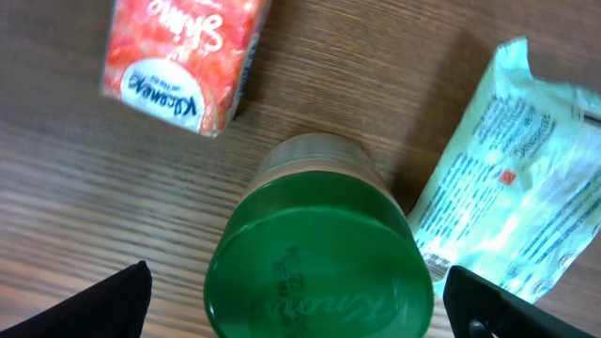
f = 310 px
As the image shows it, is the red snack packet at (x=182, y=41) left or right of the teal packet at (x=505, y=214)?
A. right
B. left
B
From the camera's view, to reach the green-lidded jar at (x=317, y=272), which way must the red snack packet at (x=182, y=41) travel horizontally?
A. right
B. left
A
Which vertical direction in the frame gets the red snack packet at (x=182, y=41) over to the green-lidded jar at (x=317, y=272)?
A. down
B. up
A
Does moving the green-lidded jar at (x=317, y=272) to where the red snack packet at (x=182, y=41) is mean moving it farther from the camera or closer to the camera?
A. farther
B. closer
A
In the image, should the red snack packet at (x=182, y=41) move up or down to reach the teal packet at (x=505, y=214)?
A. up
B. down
B
